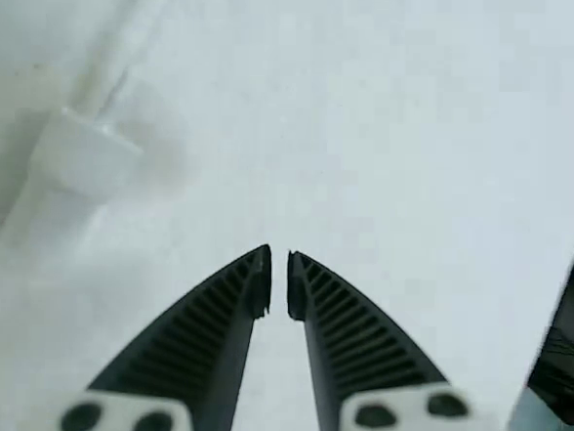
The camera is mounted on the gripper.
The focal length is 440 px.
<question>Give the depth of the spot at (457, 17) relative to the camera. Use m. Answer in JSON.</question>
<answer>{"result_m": 0.225}</answer>
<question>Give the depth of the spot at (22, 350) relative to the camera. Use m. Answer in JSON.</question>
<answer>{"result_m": 0.134}</answer>
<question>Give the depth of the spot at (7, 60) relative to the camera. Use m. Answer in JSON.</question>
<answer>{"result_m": 0.117}</answer>
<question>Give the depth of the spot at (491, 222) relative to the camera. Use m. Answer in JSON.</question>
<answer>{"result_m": 0.282}</answer>
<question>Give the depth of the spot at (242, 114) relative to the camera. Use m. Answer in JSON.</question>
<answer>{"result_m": 0.160}</answer>
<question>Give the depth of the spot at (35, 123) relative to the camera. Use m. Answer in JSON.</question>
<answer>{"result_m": 0.124}</answer>
